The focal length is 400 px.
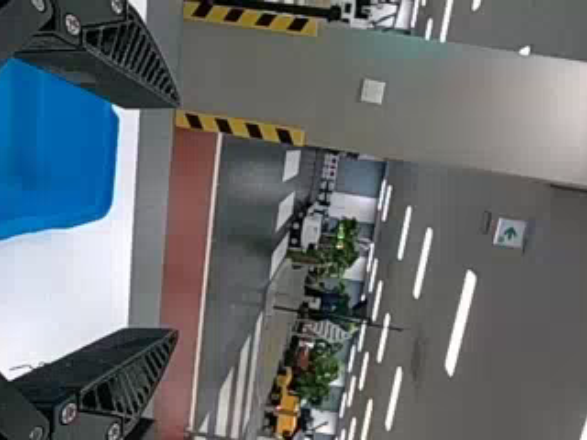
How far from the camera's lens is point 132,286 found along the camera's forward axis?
232.3cm

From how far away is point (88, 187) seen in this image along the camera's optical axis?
1.509 feet

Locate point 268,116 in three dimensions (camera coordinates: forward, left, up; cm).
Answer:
(238.2, 14.4, 61.9)

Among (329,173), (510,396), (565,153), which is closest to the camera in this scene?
(565,153)

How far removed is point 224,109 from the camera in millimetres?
2414

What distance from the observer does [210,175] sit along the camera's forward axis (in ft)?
11.455

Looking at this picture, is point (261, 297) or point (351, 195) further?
point (351, 195)

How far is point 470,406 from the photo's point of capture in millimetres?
3919

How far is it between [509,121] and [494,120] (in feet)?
0.275

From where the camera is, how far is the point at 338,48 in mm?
2265

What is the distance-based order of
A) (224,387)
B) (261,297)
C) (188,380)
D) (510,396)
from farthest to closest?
(261,297) > (224,387) > (188,380) > (510,396)

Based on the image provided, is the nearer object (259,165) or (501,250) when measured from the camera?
(501,250)

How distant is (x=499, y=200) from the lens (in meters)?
3.979

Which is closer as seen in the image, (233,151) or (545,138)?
(545,138)

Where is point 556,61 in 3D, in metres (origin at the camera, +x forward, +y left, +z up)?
(2.101, -1.474, 0.893)

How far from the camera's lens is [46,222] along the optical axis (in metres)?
0.392

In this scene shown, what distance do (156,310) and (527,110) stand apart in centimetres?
260.9

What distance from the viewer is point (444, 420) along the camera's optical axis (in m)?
4.575

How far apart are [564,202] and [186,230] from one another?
9.297ft

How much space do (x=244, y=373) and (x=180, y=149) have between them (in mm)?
4439

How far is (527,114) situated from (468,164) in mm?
425

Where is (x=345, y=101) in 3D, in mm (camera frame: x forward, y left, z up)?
(2304, -308, 694)

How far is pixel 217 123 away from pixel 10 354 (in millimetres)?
2124
